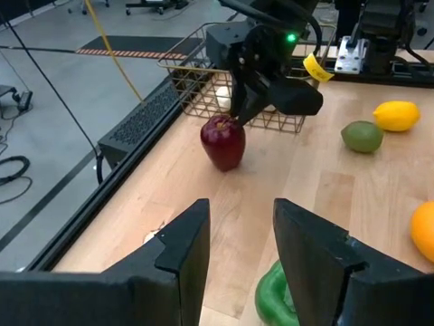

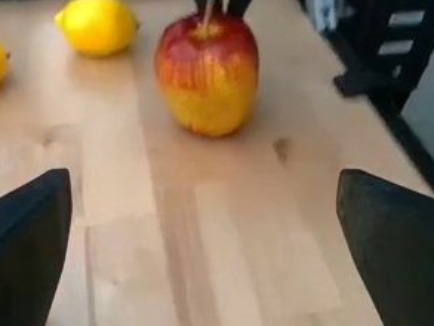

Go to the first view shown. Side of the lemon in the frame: right.
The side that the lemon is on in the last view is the left.
